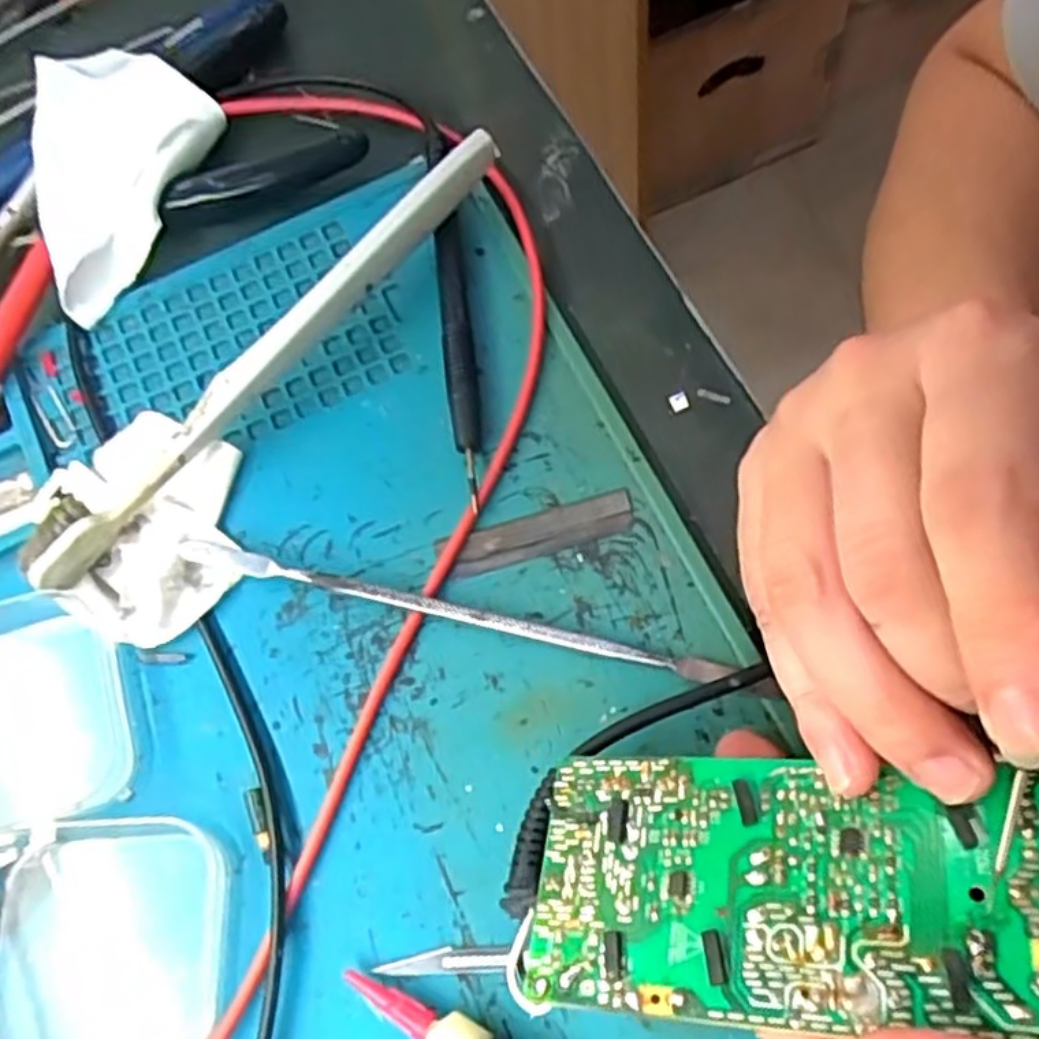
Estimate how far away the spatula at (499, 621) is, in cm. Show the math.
Endpoints: (178, 541), (756, 685)
Actual size ≈ 16.5 cm
Apparent size = √((756 − 178)² + (685 − 541)²) = 596 px
Focal length ≈ 880 px
Distance from the camera = focal length × actual size / apparent size = 880 × 16.5 / 596 = 24.4 cm
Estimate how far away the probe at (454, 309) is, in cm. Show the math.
Endpoints: (432, 127), (474, 486)
Actual size ≈ 11.2 cm
Apparent size = √((474 − 432)² + (486 − 127)²) = 361 px
Distance from the camera = focal length × actual size / apparent size = 880 × 11.2 / 361 = 27.3 cm
